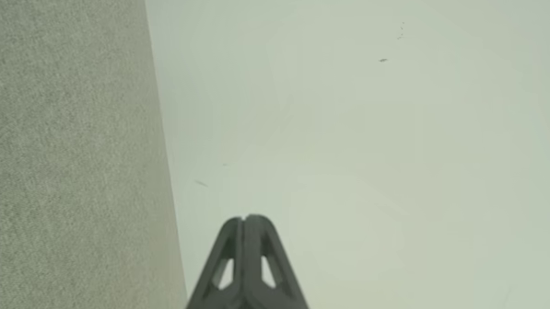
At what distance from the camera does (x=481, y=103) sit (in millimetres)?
508

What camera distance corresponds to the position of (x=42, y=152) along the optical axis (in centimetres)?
23.2

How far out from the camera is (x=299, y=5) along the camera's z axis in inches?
19.21

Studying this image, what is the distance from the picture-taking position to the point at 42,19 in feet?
0.794

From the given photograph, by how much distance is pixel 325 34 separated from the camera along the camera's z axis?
0.496 meters

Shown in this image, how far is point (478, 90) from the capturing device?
1.655ft

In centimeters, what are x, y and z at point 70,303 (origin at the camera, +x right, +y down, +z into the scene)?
(-12.0, 8.7, 24.5)

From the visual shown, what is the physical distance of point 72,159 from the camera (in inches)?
10.22

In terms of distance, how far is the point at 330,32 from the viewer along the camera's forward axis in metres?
0.496

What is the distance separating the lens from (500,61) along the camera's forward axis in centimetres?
49.5

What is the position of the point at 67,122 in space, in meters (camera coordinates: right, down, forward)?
(-0.121, -0.019, 0.258)
